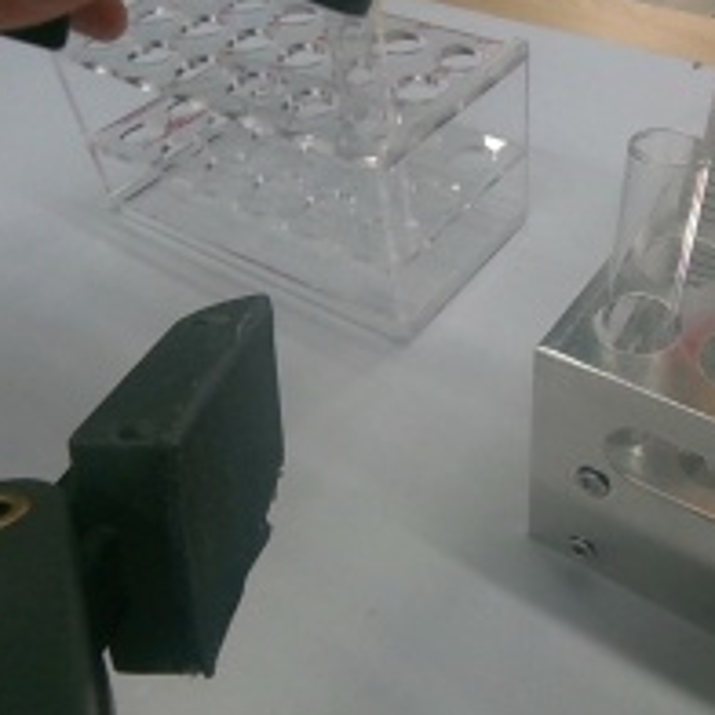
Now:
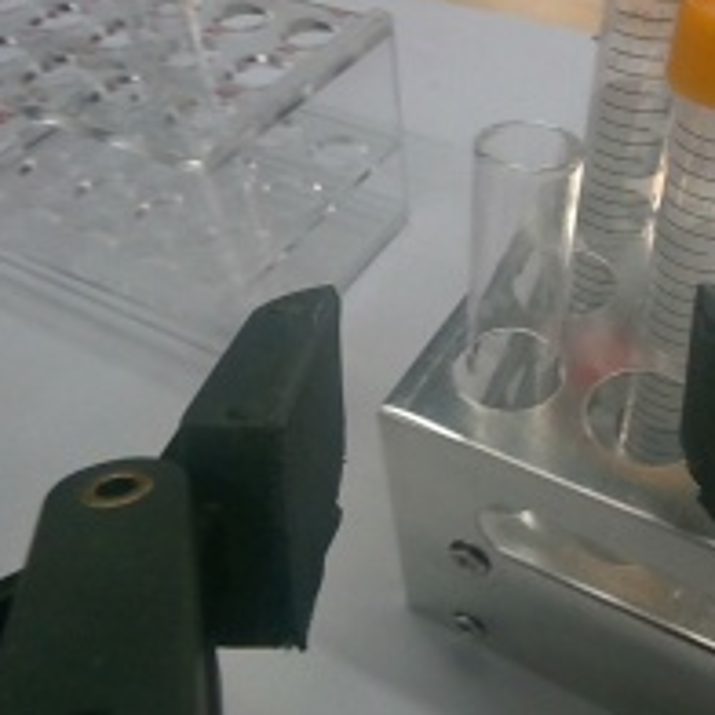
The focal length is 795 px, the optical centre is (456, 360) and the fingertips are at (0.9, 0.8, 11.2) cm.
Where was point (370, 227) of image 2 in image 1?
[494, 225]
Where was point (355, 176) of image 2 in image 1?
[487, 180]
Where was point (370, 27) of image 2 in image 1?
[511, 53]
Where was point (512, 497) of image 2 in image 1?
[638, 423]
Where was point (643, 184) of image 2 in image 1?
out of view
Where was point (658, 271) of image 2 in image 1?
out of view
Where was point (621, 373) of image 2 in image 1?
out of view
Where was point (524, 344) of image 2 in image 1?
[649, 305]
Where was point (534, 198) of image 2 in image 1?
[666, 190]
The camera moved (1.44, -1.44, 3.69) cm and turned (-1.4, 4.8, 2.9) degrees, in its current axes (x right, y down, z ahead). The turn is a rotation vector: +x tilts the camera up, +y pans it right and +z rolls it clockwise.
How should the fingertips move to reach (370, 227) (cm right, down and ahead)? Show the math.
Same point in image 1: (494, 225)
Lens distortion: small
Without the rotation = (494, 225) rotated by (1.4, -4.8, -2.9) degrees = (420, 205)
Disparity in x = 420 − 370 = 50 px
Pixels from centre = 420 − 456 = -36 px
Depth = (focal length × move right − pixels from centre × move ahead) ÷ disparity = (795 × 1.44 − (-36) × 3.69) ÷ 50 = (1144.8 − (-132.84)) ÷ 50 = 1277.64 ÷ 50 = 25.6 cm
Right of the camera = (x − centre x) × depth ÷ focal length = (370 − 456) × 25.6 ÷ 795 = -2.8 cm
Down from the camera = (y − centre y) × depth ÷ focal length = (227 − 360) × 25.6 ÷ 795 = -4.3 cm
Offset = (right, down, depth) − fingertips = (-2.8, -4.3, 25.6) − (0.9, 0.8, 11.2) = (-3.7, -5.1, 14.4) cm
Would closing now pinch that exact spot? no
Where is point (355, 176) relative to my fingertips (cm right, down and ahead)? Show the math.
Same point in image 1: (487, 180)
Lens distortion: small
Without the rotation = (487, 180) rotated by (1.4, -4.8, -2.9) degrees = (411, 160)
Disparity in x = 411 − 355 = 56 px
Pixels from centre = 411 − 456 = -45 px
Depth = (focal length × move right − pixels from centre × move ahead) ÷ disparity = (795 × 1.44 − (-45) × 3.69) ÷ 56 = (1144.8 − (-166.05)) ÷ 56 = 1310.85 ÷ 56 = 23.4 cm
Right of the camera = (x − centre x) × depth ÷ focal length = (355 − 456) × 23.4 ÷ 795 = -3.0 cm
Down from the camera = (y − centre y) × depth ÷ focal length = (176 − 360) × 23.4 ÷ 795 = -5.4 cm
Offset = (right, down, depth) − fingertips = (-3.0, -5.4, 23.4) − (0.9, 0.8, 11.2) = (-3.9, -6.2, 12.2) cm
Would closing now pinch that exact spot? no
